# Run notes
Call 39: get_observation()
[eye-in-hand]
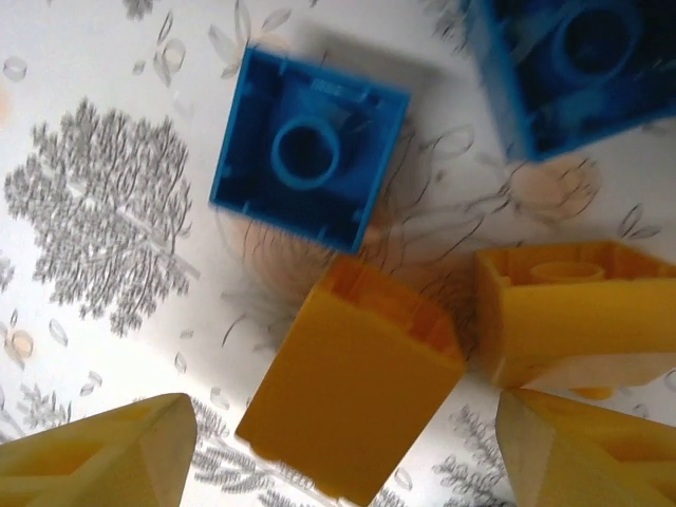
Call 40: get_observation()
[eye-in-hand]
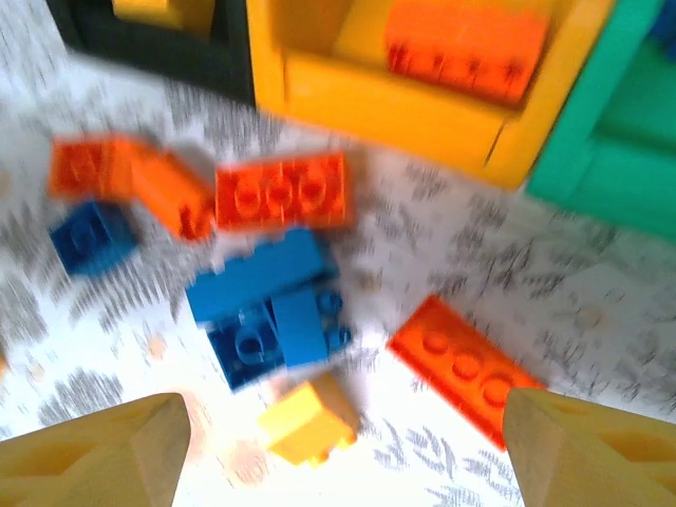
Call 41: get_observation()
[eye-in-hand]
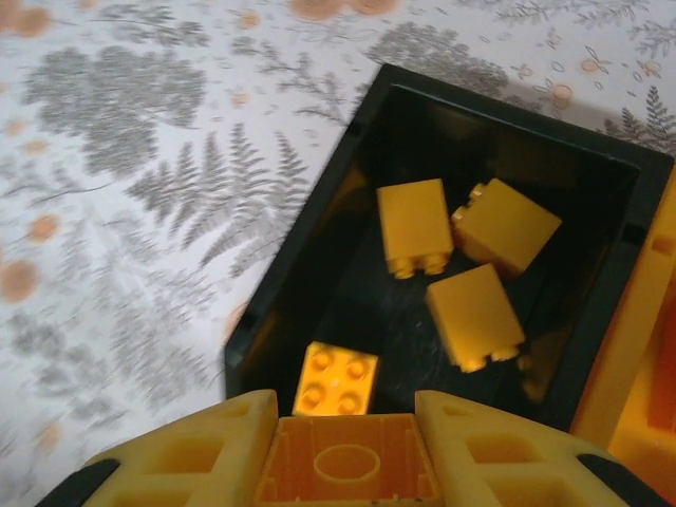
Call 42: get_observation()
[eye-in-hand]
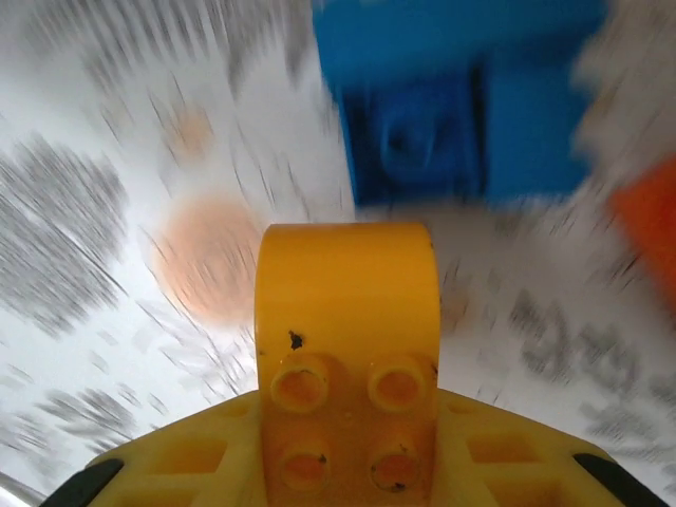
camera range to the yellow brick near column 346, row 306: 68mm.
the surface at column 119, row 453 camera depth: 65mm.
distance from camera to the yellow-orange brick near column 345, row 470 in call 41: 81mm.
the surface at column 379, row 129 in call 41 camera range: 185mm.
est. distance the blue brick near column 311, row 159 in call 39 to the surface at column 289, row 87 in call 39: 15mm.
